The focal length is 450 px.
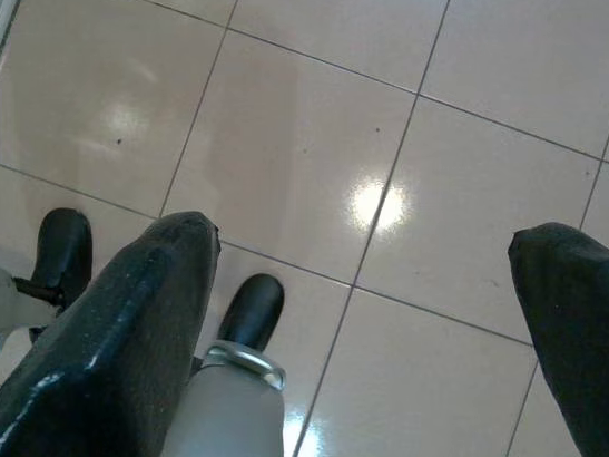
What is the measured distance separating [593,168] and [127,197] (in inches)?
27.52

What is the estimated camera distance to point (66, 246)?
643 millimetres

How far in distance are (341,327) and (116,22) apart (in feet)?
1.830

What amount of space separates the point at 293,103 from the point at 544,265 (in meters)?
0.603

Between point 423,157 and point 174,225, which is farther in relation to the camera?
point 423,157

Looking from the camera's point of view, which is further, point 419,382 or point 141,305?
point 419,382

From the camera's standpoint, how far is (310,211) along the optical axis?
0.664 m

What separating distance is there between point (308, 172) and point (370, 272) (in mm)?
173

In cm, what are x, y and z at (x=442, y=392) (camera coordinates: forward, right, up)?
(67.3, 20.5, -24.3)

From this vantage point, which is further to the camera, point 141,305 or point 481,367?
point 481,367

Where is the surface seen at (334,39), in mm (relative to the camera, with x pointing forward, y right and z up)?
(648, 44, 276)

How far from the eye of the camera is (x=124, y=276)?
0.221ft

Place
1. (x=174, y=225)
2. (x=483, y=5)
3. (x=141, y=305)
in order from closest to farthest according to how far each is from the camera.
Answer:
(x=141, y=305), (x=174, y=225), (x=483, y=5)

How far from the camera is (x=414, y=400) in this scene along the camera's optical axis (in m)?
0.671

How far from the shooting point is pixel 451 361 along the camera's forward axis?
673 mm

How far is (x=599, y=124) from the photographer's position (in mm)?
660

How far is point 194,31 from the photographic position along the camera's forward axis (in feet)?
2.185

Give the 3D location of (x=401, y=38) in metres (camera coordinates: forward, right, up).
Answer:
(0.653, 0.144, 0.281)

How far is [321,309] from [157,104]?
388mm

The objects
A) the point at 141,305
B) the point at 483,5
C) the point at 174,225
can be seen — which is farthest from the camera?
the point at 483,5

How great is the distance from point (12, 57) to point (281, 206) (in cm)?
45.0

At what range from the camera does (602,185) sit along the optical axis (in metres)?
0.661

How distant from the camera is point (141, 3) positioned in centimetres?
65.9
